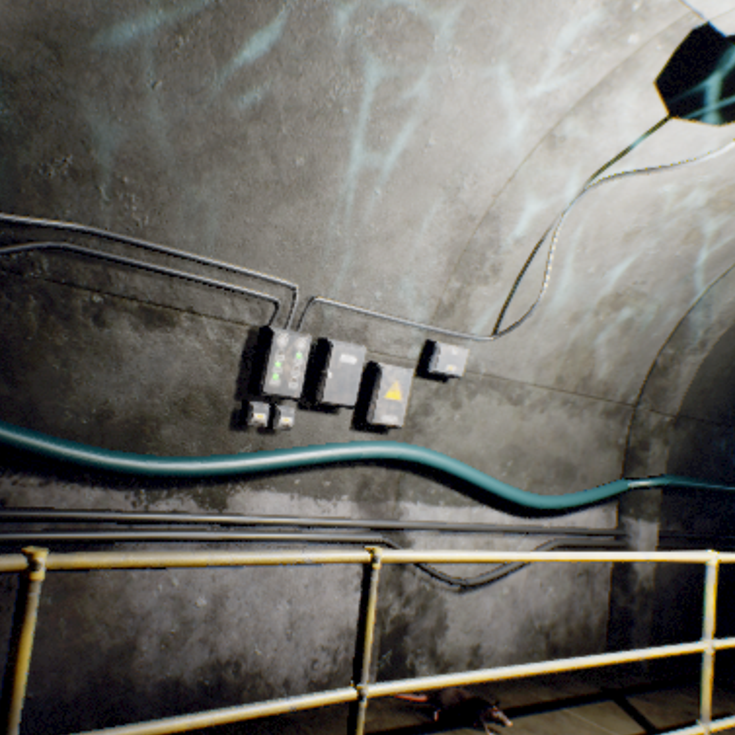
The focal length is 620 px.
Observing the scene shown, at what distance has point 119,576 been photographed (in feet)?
10.2

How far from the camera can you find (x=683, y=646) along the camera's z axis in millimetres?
3663

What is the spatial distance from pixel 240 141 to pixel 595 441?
3.96 metres

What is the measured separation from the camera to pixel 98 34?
2495mm

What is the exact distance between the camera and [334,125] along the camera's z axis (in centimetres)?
324

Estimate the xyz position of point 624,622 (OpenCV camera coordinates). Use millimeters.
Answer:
(2140, 2166, 5519)

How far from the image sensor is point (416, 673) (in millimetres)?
4338

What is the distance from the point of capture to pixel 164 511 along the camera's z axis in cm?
319

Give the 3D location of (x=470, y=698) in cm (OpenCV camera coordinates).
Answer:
(61, 203, 389)

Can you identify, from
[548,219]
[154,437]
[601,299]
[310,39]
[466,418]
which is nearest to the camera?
[310,39]

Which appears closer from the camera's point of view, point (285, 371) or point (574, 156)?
point (285, 371)

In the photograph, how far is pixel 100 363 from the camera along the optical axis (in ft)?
9.91

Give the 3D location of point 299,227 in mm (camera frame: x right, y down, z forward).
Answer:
(-397, -784, 3485)

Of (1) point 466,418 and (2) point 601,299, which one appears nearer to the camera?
(1) point 466,418

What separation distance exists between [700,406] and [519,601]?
9.30ft

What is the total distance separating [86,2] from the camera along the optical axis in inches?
94.7

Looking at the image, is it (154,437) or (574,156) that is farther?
(574,156)

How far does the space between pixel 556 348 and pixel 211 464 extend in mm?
2938

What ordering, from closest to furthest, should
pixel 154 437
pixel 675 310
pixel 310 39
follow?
pixel 310 39, pixel 154 437, pixel 675 310

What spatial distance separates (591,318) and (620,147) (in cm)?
146

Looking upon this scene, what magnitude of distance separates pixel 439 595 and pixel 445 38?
3.50m

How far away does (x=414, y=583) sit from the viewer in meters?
4.35

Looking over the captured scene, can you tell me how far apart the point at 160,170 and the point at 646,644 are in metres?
5.41
